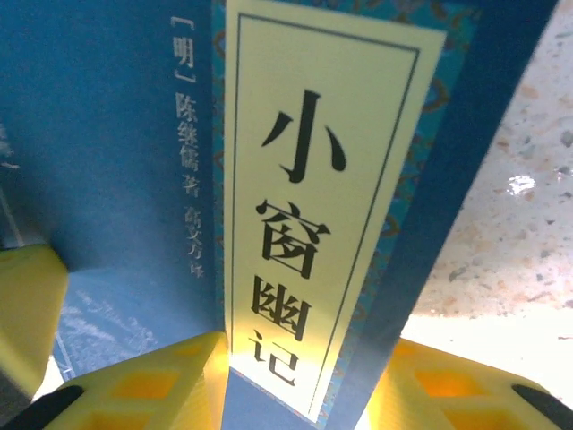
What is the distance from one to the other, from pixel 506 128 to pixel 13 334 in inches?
4.75

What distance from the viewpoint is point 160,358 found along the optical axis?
0.074m

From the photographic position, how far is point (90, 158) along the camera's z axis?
0.084 metres

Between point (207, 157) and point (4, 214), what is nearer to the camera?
point (207, 157)

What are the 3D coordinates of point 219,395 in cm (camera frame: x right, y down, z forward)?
(-1.7, 4.3, 8.6)

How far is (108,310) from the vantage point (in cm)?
12.0

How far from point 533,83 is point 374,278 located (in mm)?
45

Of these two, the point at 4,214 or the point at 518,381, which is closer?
the point at 518,381

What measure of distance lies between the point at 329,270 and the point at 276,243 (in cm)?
1.2

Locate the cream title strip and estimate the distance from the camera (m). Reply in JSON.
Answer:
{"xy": [322, 206], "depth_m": 0.062}

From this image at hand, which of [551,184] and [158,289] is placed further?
[158,289]

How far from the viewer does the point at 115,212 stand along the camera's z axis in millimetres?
91

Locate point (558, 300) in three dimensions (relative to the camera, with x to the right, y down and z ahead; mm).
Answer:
(65, 20, 83)

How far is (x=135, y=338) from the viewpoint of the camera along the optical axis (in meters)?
0.122

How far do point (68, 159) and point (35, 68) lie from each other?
2.1cm

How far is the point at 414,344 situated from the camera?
0.262 feet

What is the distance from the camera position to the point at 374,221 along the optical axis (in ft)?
0.191

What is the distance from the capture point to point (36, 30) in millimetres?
70
